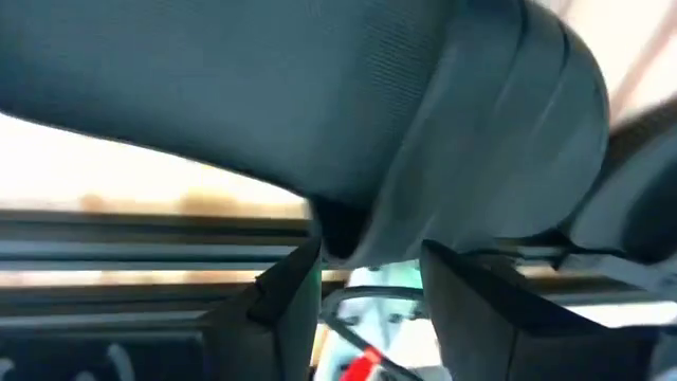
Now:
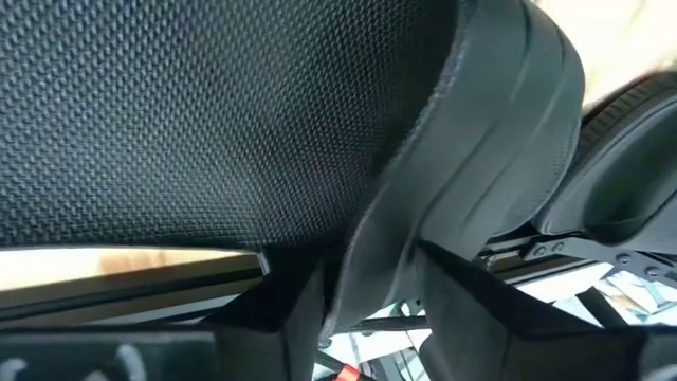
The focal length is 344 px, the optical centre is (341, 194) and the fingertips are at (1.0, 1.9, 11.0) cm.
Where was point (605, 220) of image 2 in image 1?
[649, 242]
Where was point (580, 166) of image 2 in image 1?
[610, 174]
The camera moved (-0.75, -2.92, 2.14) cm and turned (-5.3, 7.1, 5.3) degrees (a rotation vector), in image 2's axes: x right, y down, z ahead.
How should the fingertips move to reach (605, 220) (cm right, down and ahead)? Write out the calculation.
Same point in image 1: (649, 242)
Lens distortion: small
With the camera's turn undone = (649, 242) rotated by (5.3, -7.1, -5.3) degrees = (580, 183)
Disparity in y = 183 - 220 = -37 px
Pixels from centre = 183 - 194 = -11 px
Depth = (focal length * move down - pixels from centre * move ahead) / disparity = (344 * (-2.92) - (-11) * 2.14) / (-37) = (-1004.48 - (-23.54)) / (-37) = -980.94 / (-37) = 26.5 cm
Right of the camera ~ 20.7 cm
Down from the camera ~ 2.1 cm
Offset = (right, down, depth) - fingertips = (20.7, 2.1, 26.5) - (1.0, 1.9, 11.0) = (19.7, 0.2, 15.5) cm
Would closing now pinch that exact spot? no
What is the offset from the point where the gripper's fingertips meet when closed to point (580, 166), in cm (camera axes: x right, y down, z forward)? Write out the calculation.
Same point in image 1: (610, 174)
Lens distortion: small
With the camera's turn undone = (610, 174) rotated by (5.3, -7.1, -5.3) degrees = (546, 124)
Disparity in y = 124 - 166 = -42 px
Pixels from centre = 124 - 194 = -70 px
Depth = (focal length * move down - pixels from centre * move ahead) / disparity = (344 * (-2.92) - (-70) * 2.14) / (-42) = (-1004.48 - (-149.8)) / (-42) = -854.68 / (-42) = 20.3 cm
Right of the camera ~ 14.3 cm
Down from the camera ~ -1.6 cm
Offset = (right, down, depth) - fingertips = (14.3, -1.6, 20.3) - (1.0, 1.9, 11.0) = (13.3, -3.5, 9.3) cm
Would closing now pinch that exact spot? no
